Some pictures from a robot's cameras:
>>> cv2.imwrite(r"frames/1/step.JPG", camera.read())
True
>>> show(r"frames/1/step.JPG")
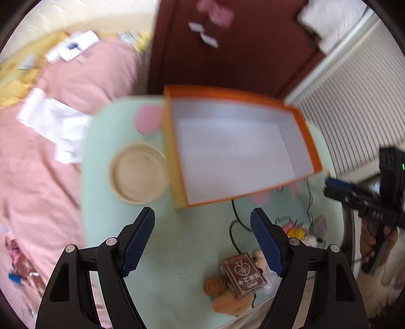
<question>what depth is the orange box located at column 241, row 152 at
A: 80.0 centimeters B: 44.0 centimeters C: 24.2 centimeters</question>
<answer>C</answer>
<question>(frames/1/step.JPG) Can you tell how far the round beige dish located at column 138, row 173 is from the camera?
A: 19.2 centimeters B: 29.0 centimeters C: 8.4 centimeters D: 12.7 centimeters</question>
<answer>A</answer>
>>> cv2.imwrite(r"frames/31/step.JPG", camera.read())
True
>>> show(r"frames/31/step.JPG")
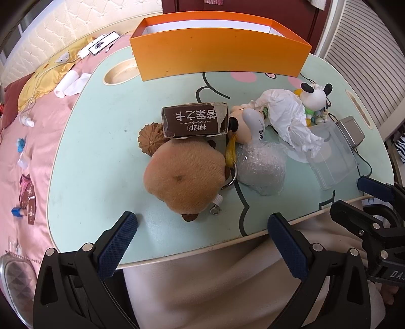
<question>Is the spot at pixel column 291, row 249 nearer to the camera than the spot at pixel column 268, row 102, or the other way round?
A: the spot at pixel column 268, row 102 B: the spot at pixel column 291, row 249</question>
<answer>B</answer>
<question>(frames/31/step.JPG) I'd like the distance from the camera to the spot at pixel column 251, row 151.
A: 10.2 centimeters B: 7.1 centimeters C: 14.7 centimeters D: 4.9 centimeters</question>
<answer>A</answer>
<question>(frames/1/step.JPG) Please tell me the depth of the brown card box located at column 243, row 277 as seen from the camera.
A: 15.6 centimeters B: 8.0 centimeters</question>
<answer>A</answer>
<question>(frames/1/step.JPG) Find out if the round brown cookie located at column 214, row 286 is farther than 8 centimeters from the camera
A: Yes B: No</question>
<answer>A</answer>
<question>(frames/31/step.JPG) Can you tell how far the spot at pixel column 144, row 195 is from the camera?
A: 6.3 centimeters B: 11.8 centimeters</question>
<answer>B</answer>
